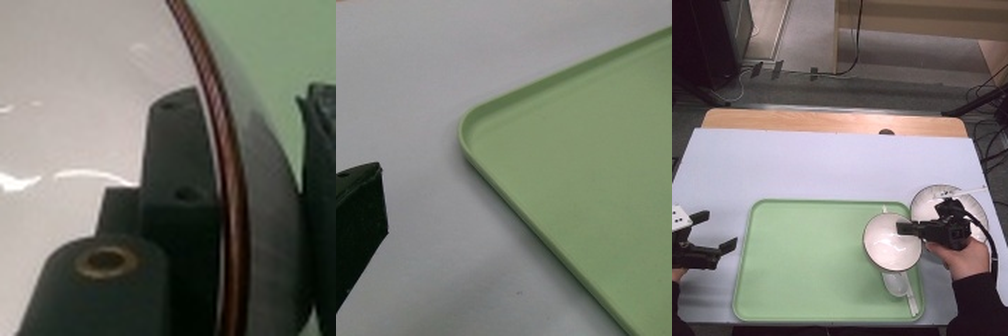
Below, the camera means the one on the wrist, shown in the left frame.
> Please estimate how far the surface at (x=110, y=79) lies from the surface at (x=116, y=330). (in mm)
approximately 102 millimetres
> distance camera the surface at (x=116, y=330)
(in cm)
approximately 6.5 centimetres
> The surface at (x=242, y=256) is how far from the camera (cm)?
approximately 8.0 centimetres
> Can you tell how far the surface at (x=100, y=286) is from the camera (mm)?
approximately 71 millimetres
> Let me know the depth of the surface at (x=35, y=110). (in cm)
approximately 17.5 centimetres
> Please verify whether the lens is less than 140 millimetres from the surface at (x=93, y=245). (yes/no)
yes
